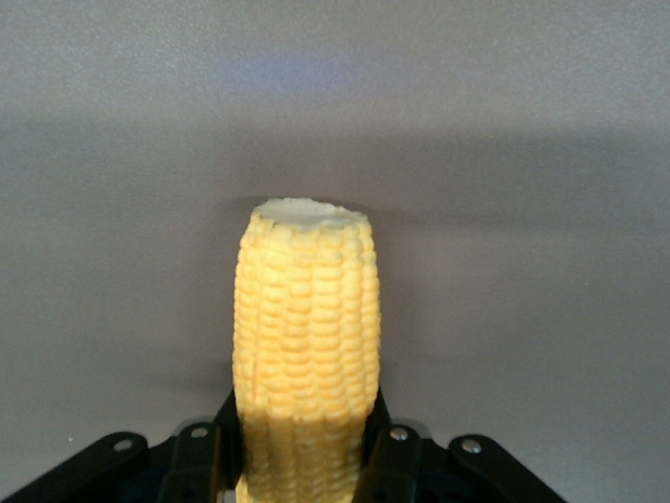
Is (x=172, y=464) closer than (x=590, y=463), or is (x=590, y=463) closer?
(x=172, y=464)

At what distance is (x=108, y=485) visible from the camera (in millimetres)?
97

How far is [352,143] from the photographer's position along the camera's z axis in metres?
0.126

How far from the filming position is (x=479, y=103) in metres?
0.121

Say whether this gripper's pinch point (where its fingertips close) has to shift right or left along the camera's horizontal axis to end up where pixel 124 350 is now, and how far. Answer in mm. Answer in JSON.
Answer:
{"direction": "left", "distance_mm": 71}

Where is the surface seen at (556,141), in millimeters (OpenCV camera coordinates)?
(68, -34, 124)

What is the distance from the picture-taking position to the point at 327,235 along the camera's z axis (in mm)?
115

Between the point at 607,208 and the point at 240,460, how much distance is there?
0.145 metres

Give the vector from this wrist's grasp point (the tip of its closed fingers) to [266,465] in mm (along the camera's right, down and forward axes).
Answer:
(-11, 5, -41)

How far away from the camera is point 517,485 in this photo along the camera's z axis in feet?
0.306

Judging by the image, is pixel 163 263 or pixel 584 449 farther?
pixel 584 449

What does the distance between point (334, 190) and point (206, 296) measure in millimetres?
60

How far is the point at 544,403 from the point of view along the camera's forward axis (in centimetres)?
15.6

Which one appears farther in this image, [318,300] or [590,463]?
[590,463]

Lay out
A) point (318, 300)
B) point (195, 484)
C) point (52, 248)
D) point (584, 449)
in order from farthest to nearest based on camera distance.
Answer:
point (584, 449) → point (52, 248) → point (318, 300) → point (195, 484)

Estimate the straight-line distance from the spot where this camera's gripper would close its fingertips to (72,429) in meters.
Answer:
0.100

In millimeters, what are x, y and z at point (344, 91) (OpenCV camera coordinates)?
(2, -48, 121)

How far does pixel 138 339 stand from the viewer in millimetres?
152

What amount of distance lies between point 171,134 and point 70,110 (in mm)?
32

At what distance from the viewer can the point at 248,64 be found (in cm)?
12.0

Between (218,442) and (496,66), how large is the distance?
0.134m

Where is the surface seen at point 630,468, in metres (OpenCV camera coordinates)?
(0.121, 0.089, 0.165)

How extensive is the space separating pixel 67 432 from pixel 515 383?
183mm

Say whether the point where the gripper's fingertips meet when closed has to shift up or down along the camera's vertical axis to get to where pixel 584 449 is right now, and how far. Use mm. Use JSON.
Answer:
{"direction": "down", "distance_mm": 20}

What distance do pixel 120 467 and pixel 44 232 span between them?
8.6cm

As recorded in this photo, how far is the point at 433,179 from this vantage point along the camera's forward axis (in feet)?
0.424

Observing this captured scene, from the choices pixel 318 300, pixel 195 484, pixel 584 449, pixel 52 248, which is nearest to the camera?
pixel 195 484
